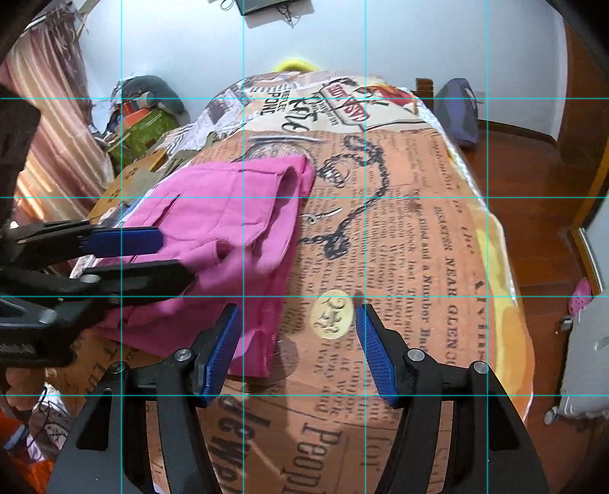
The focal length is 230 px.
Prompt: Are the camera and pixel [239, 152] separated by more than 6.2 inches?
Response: yes

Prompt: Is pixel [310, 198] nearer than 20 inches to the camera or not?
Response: yes

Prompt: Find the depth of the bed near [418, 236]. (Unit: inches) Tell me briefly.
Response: The bed near [418, 236] sits about 7.6 inches away.

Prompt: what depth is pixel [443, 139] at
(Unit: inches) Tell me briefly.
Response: That's 12.0 inches.

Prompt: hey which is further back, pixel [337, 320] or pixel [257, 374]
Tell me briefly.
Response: Pixel [337, 320] is deeper.

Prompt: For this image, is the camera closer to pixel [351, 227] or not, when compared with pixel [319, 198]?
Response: yes

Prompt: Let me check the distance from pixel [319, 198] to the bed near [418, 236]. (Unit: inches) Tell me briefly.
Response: Just about 4.9 inches.

